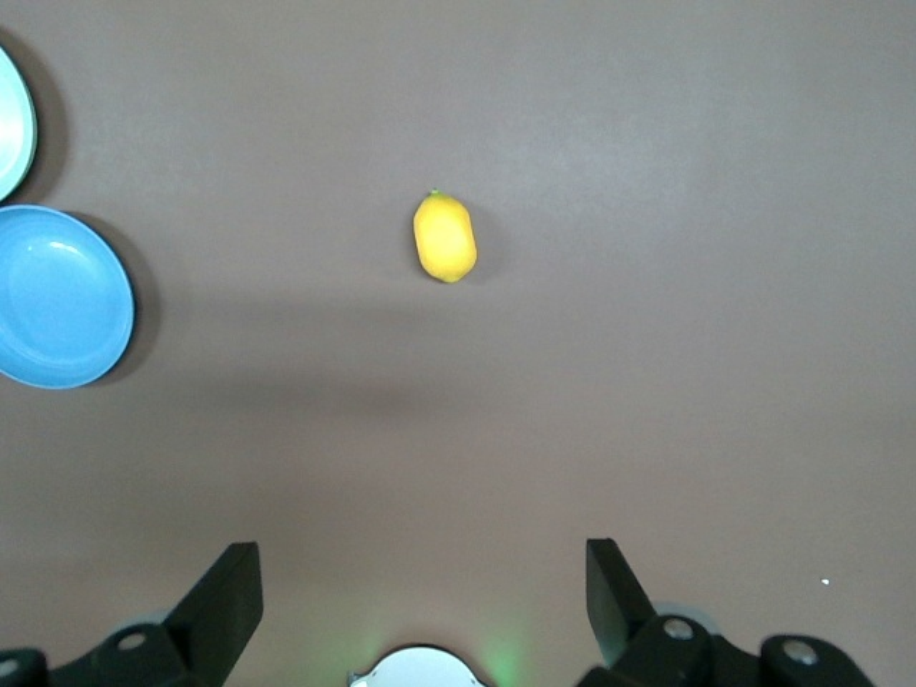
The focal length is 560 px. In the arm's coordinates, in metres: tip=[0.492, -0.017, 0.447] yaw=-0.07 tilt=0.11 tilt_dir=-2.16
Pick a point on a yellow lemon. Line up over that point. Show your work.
Yellow lemon: at (444, 232)
Going straight down, the gripper lands at: (468, 315)
Error right in the picture ≈ -0.021 m
Error up in the picture ≈ 0.089 m
Picture right, in the arm's axes = (cos(yaw), sin(yaw)) = (cos(-0.07), sin(-0.07)) = (0.998, -0.070)
Picture up, in the arm's axes = (-sin(yaw), cos(yaw)) = (0.070, 0.998)
Move = error right × picture right + error up × picture up = -0.021 × (0.998, -0.070) + 0.089 × (0.070, 0.998) = (-0.015, 0.090) m
Goal = tip + move = (0.492, -0.017) + (-0.015, 0.090) = (0.477, 0.073) m
Length of the move = √((-0.015)² + 0.090²) = 0.091 m
Lined up before moving (within 0.02 m)? 0.091 ≥ 0.02, so no
